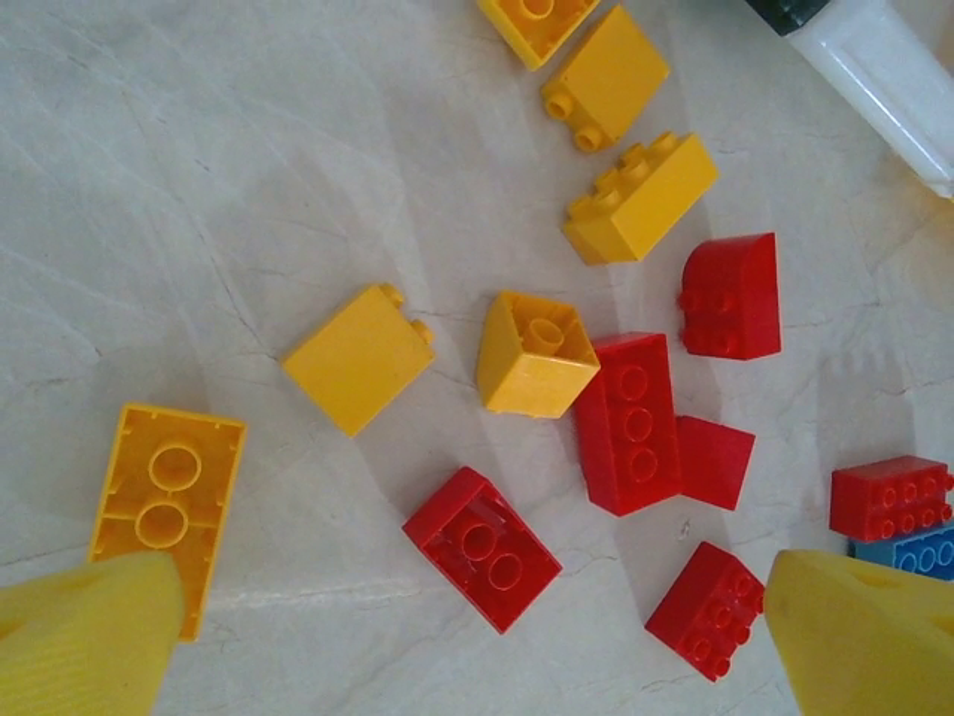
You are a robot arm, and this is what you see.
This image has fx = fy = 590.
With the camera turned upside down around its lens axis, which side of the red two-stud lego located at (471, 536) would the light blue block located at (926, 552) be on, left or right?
left
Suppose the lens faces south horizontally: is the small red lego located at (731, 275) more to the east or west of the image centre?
west
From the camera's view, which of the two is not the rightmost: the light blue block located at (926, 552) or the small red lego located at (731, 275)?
the small red lego
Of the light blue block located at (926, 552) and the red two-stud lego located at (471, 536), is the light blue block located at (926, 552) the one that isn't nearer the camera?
yes
